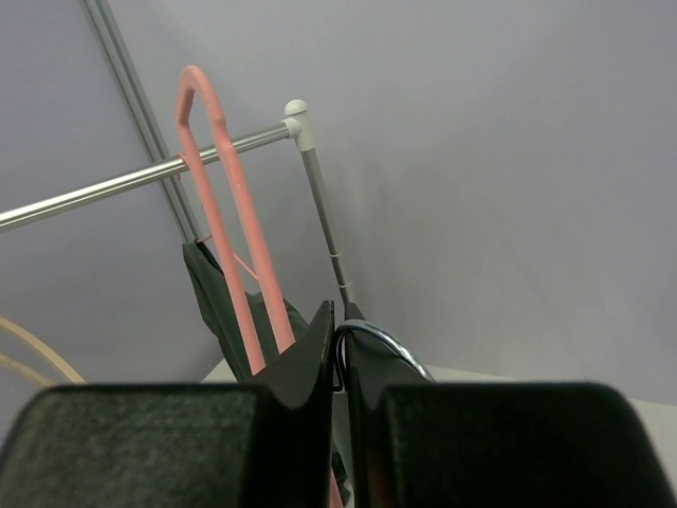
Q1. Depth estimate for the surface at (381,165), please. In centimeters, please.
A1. 64.6 centimeters

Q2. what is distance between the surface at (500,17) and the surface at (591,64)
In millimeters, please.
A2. 116 millimeters

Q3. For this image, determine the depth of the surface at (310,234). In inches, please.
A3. 30.9 inches

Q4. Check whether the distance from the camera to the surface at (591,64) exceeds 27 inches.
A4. no

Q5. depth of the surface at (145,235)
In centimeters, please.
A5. 82.9 centimeters

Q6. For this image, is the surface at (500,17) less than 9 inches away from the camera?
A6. no

